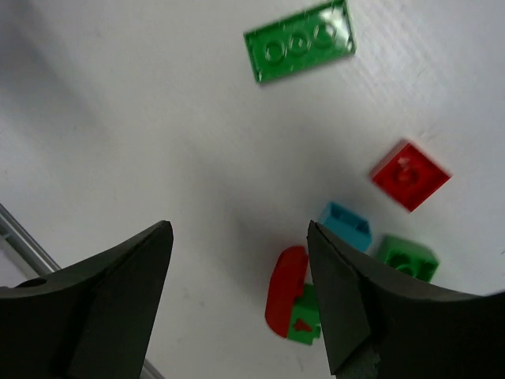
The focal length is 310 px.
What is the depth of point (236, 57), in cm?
21.1
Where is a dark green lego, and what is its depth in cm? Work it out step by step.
Position in the image: (302, 41)
Opposite edges: (249, 57), (350, 24)
Apparent size = √((350 - 249)² + (57 - 24)²) = 106 px
Real size ≈ 6.4 cm
Depth = focal length · real size / apparent size = 310 · 6.4 / 106 = 18.7 cm
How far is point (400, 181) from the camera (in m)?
0.188
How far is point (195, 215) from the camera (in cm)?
25.6
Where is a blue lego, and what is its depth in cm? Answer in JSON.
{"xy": [344, 223], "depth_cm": 20.0}
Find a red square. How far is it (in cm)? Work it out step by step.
Position in the image: (407, 175)
Opposite edges: (390, 195), (427, 157)
Apparent size = √((427 - 390)² + (195 - 157)²) = 53 px
Real size ≈ 3.0 cm
Depth = focal length · real size / apparent size = 310 · 3.0 / 53 = 17.5 cm
